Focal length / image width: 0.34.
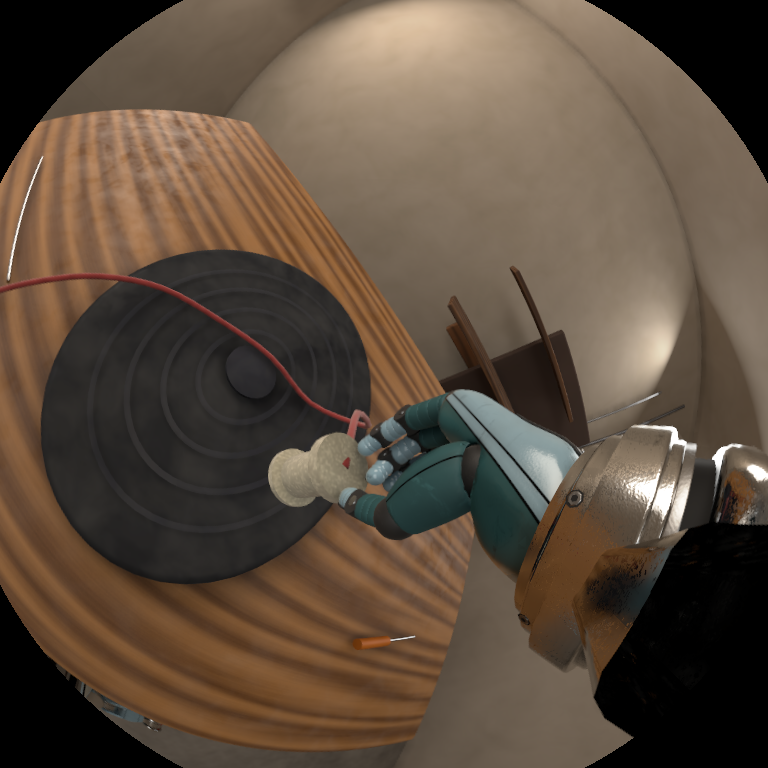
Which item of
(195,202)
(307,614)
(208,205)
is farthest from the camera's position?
(208,205)

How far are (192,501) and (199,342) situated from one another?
0.498ft

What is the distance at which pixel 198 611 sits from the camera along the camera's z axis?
128mm

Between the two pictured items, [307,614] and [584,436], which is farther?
[584,436]

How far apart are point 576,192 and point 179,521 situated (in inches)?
73.71

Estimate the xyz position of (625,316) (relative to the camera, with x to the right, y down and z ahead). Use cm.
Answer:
(154.8, -43.3, 112.5)

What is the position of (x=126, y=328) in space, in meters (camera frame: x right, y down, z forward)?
(-0.235, -0.051, 0.151)

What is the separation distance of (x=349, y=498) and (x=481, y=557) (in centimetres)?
236.2

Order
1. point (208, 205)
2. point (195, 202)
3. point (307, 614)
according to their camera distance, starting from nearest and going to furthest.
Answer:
point (307, 614)
point (195, 202)
point (208, 205)

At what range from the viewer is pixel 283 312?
32.1 centimetres

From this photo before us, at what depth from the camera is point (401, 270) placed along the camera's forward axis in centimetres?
153.1

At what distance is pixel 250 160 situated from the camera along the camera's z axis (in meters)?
0.388

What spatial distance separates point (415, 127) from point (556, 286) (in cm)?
126.5

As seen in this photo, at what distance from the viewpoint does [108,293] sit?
0.449 ft

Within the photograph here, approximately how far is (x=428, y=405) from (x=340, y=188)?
1768 millimetres

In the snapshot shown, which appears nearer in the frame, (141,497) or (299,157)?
(141,497)

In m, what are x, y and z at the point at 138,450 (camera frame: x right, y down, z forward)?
(-0.196, 0.053, 0.138)

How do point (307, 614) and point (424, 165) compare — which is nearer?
point (307, 614)

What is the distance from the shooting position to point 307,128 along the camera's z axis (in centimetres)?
110.9

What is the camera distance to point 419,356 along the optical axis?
2.206 ft

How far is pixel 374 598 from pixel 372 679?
0.150 metres

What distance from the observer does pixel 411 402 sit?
555 mm

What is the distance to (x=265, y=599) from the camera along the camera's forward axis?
0.185 metres
